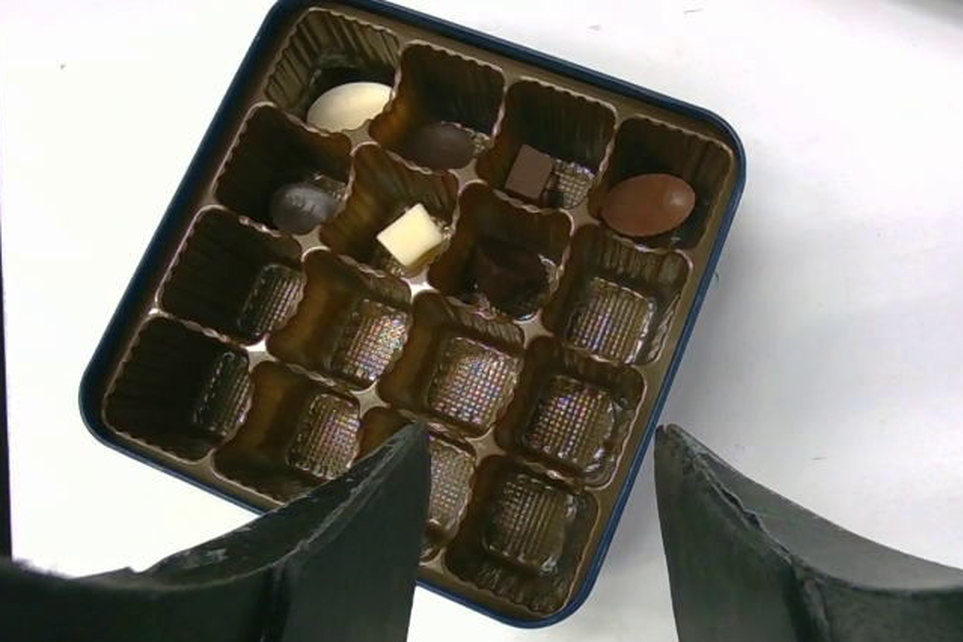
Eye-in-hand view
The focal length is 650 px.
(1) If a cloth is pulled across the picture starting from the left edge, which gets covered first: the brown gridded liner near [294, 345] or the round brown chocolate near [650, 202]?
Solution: the brown gridded liner
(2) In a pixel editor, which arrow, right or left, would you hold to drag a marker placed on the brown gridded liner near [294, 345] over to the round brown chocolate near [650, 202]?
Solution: right
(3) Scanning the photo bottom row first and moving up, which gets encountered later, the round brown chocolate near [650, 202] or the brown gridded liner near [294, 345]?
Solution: the round brown chocolate
